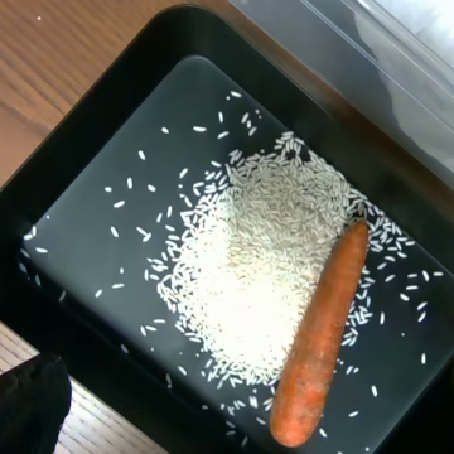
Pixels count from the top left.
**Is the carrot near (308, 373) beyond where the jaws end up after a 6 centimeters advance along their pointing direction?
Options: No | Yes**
Yes

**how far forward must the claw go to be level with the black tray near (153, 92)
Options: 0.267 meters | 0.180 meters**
0.180 meters

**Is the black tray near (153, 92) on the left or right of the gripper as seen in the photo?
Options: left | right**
left

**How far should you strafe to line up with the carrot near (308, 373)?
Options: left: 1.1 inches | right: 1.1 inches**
right: 1.1 inches

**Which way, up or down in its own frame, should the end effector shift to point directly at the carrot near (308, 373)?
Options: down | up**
down

